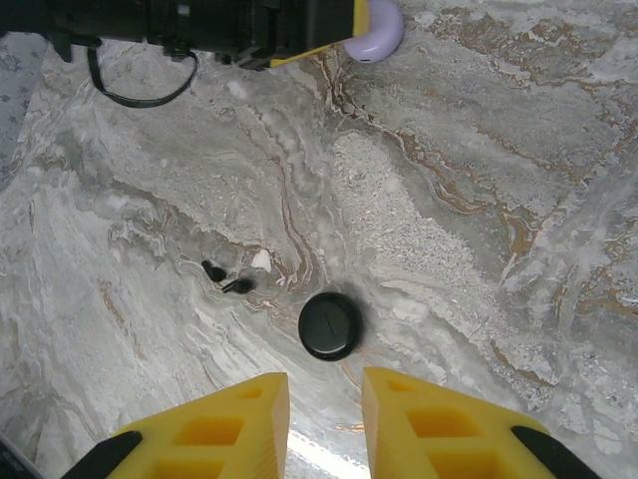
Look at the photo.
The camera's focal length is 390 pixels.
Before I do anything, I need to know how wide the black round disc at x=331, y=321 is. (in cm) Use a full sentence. The real width of the black round disc at x=331, y=321 is roughly 4.7 cm.
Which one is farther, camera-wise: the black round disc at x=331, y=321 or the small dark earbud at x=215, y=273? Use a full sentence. Of the black round disc at x=331, y=321 and the small dark earbud at x=215, y=273, the camera is farther from the small dark earbud.
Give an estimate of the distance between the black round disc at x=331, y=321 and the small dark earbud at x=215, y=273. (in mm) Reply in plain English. Straight-line distance, the black round disc at x=331, y=321 to the small dark earbud at x=215, y=273: 127 mm.
